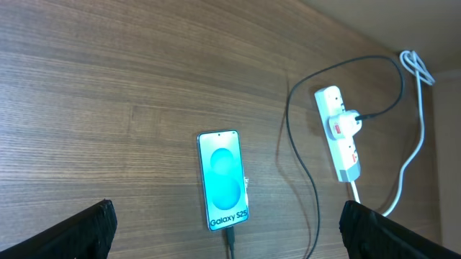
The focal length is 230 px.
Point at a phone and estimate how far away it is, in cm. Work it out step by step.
Location: (220, 154)
Endpoints: (217, 131), (229, 226)
Apparent span = sqrt((229 - 217)**2 + (226 - 131)**2) = 96 px
Actual span ~ 14.7 cm
Distance = focal length * actual span / apparent span = 230 * 14.7 / 96 = 35.2 cm
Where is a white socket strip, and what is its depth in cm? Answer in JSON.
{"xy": [328, 98], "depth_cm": 48.2}
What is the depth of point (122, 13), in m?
0.316
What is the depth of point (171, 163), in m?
0.330
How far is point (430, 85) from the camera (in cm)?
80.5
